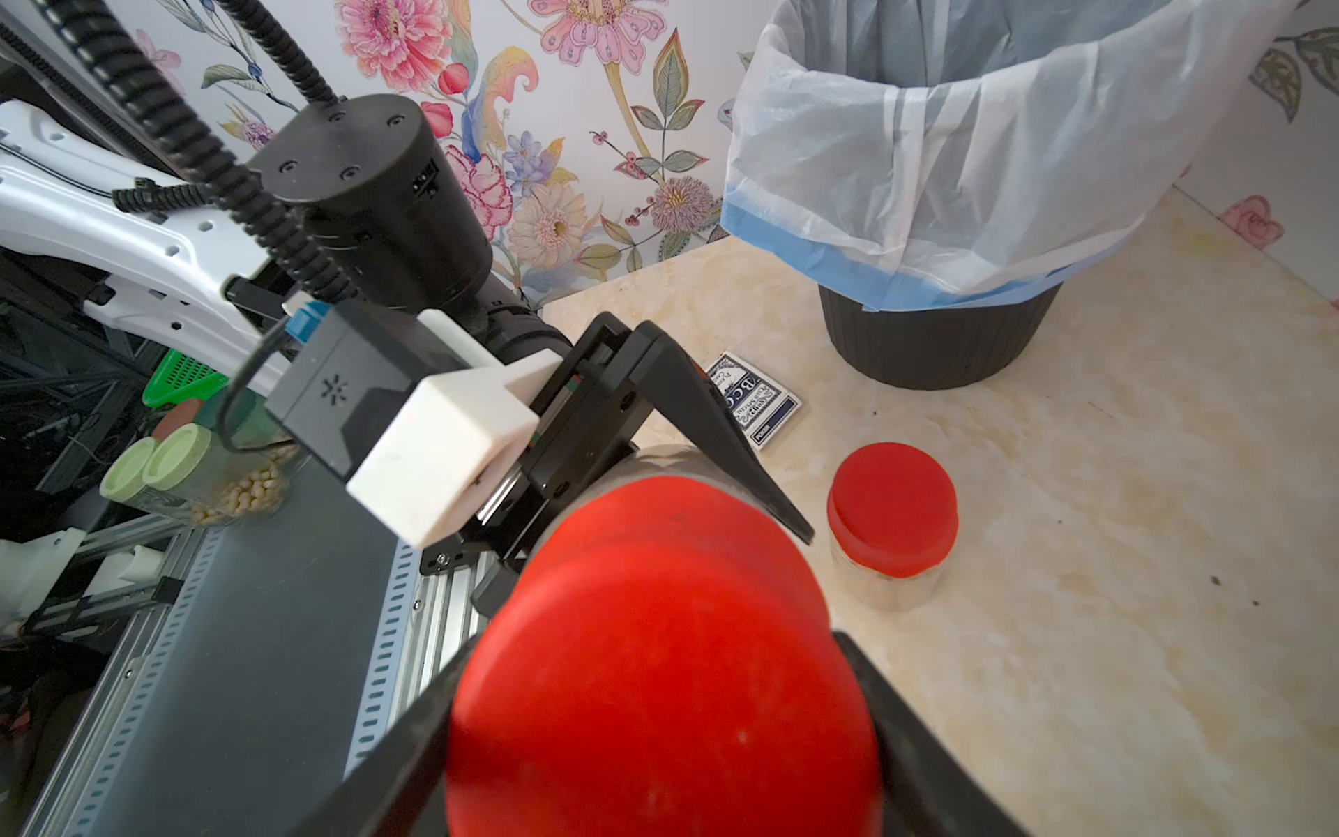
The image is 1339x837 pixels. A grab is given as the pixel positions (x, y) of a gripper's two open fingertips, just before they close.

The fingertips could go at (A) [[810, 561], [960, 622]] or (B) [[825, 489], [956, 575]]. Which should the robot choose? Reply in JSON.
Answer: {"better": "B", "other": "slips"}

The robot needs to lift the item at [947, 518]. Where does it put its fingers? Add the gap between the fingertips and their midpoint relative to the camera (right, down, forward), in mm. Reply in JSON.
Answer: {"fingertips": [[817, 503], [976, 539]], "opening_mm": 90, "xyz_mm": [149, 70, 294]}

